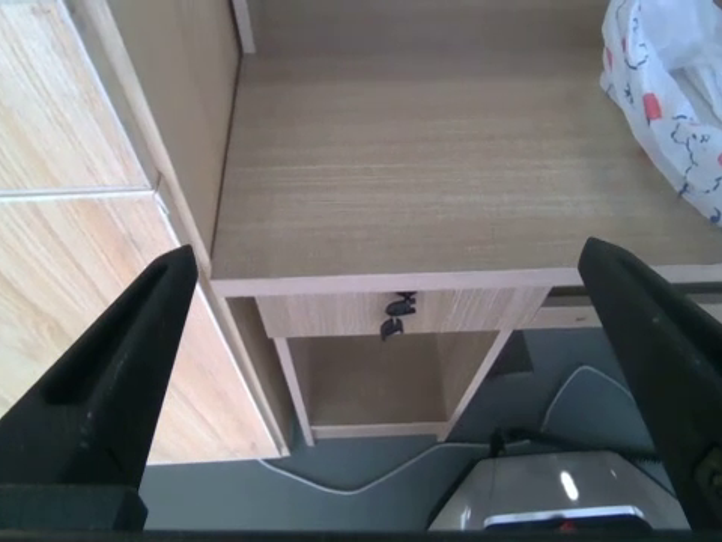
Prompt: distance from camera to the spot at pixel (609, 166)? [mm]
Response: 512 mm.

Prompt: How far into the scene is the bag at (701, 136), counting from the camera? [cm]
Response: 39.1 cm.

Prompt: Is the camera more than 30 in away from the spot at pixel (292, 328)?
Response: No.

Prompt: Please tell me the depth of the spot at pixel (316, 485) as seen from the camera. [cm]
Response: 99.5 cm.

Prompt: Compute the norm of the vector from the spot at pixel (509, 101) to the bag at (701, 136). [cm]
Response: 21.6 cm.

